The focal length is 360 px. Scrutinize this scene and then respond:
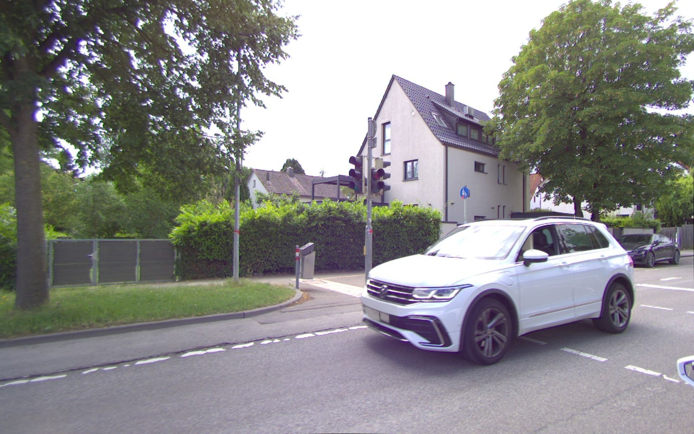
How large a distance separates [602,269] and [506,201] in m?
22.3

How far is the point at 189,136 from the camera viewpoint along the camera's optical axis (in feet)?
27.3

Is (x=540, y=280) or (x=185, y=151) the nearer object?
(x=540, y=280)

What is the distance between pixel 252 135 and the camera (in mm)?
8577

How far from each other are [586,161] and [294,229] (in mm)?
17681

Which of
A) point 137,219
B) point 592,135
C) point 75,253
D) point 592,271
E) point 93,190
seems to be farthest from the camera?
point 137,219

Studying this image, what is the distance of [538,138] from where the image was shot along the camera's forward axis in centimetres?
1938

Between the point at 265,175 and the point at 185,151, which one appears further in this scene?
the point at 265,175

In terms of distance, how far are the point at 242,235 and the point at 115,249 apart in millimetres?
4271

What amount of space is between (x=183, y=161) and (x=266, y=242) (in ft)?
18.9

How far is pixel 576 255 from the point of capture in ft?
15.2

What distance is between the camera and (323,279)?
410 inches

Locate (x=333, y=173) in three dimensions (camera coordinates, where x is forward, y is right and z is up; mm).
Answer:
(21775, -1015, 2718)

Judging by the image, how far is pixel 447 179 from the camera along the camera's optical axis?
829 inches

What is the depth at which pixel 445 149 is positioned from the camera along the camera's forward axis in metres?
20.9

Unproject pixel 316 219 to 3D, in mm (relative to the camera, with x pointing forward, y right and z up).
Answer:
(13814, -1301, -6)

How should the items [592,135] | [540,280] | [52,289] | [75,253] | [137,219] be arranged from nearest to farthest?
1. [540,280]
2. [52,289]
3. [75,253]
4. [592,135]
5. [137,219]

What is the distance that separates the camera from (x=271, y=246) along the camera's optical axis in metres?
13.8

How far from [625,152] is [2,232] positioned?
30829 mm

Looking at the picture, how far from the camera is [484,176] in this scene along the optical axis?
78.2 feet

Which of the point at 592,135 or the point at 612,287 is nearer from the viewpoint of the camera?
the point at 612,287

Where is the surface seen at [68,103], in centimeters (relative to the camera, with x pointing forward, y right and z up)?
(751, -593, 234)

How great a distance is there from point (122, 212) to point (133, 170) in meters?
22.8
